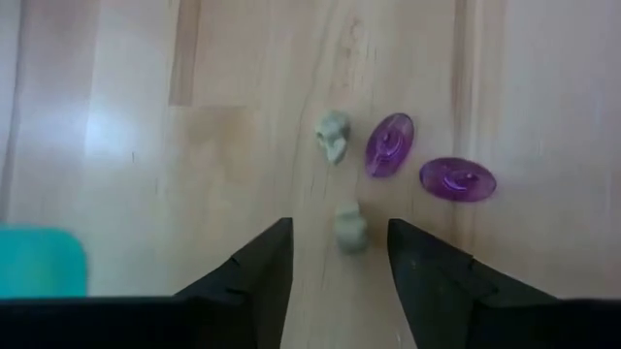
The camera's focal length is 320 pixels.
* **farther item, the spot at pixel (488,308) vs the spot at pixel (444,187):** The spot at pixel (444,187)
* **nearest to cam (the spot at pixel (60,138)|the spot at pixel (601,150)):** The spot at pixel (601,150)
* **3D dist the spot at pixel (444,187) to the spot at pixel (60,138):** 17.5 centimeters
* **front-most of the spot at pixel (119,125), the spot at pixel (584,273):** The spot at pixel (584,273)
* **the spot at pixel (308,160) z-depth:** 12.1 centimeters
